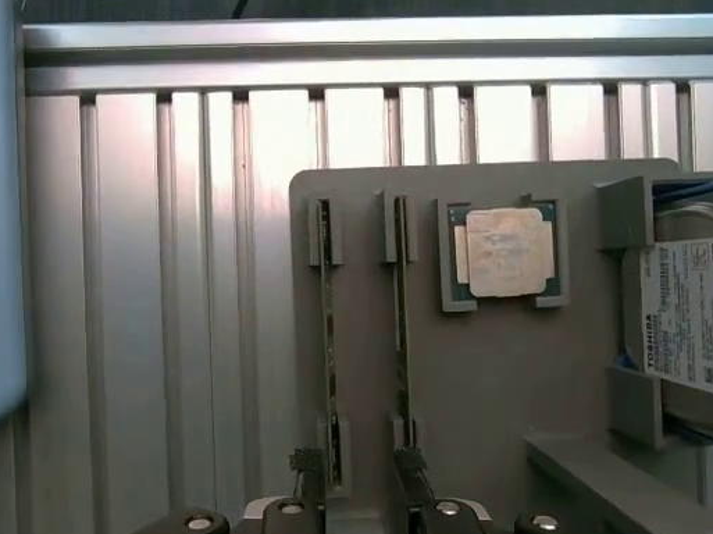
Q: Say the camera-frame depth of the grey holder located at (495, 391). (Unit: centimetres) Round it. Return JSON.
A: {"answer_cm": 29}
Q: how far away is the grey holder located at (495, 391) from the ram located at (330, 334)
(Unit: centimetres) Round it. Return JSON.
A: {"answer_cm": 9}
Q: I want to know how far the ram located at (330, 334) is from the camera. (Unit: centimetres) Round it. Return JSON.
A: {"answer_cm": 27}
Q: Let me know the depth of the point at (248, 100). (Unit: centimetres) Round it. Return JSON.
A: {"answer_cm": 29}
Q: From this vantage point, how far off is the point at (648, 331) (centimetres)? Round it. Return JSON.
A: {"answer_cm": 26}
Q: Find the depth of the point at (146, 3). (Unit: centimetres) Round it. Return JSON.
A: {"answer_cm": 111}
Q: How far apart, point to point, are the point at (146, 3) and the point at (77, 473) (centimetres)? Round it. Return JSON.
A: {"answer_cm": 110}
